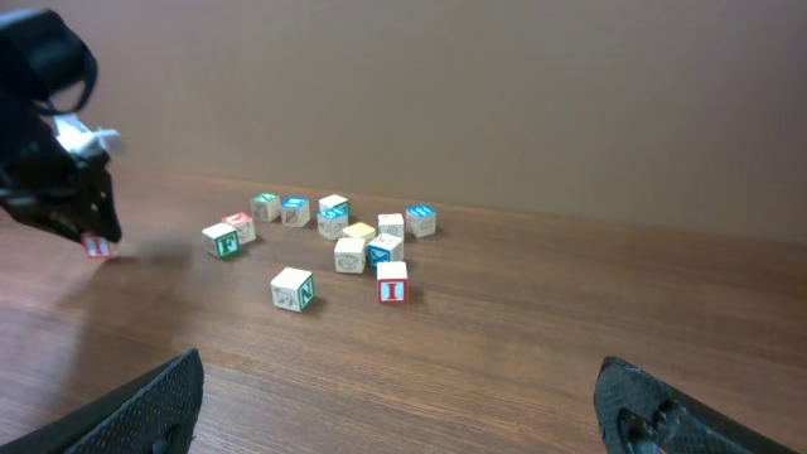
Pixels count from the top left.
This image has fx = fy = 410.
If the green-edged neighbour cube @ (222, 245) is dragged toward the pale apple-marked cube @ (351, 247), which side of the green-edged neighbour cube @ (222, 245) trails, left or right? Left
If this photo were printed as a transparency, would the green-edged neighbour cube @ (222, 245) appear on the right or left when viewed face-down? Right
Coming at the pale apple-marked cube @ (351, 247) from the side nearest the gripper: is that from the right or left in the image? Right
